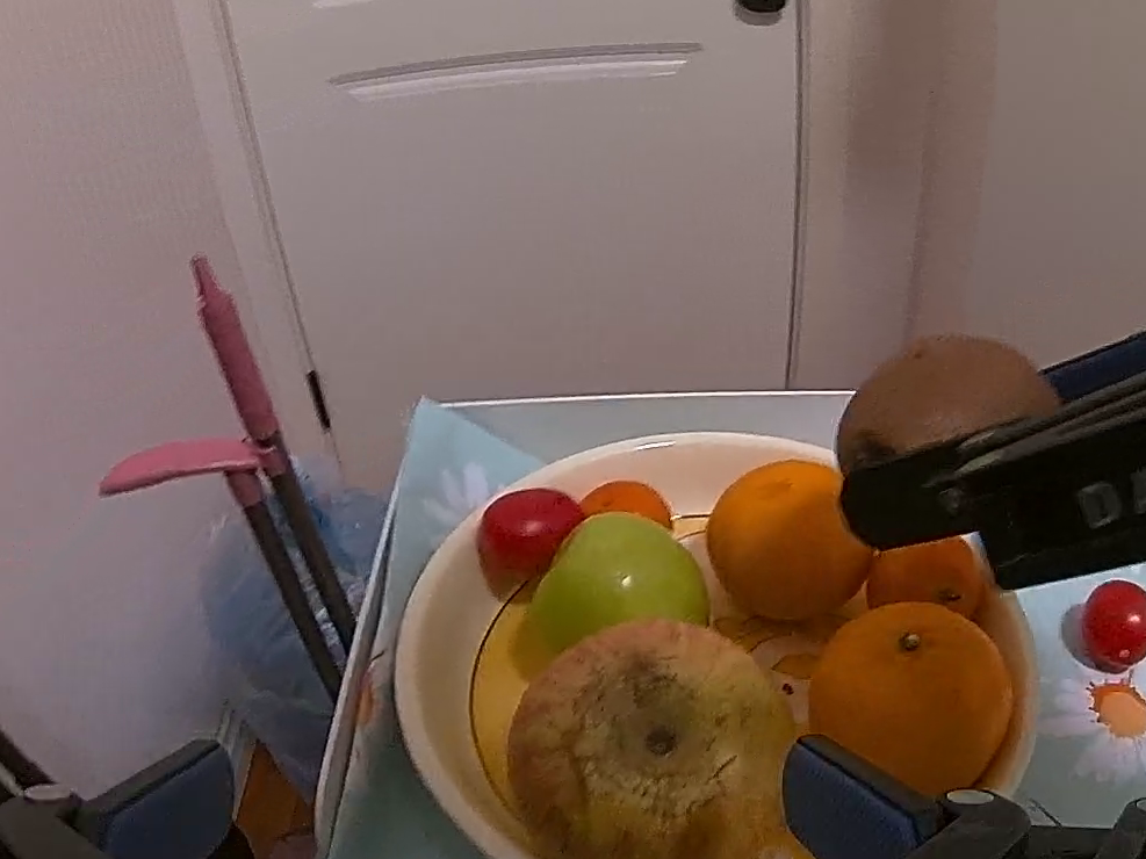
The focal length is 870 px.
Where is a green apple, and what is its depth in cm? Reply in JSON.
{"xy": [620, 580], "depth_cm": 25.6}
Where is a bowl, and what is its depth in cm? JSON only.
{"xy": [427, 677], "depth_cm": 26.8}
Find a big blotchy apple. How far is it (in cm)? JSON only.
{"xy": [649, 769], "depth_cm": 19.6}
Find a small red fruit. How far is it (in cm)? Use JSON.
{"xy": [1119, 626], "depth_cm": 25.5}
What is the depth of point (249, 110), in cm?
108.2
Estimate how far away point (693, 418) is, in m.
0.350
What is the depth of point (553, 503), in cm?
29.6
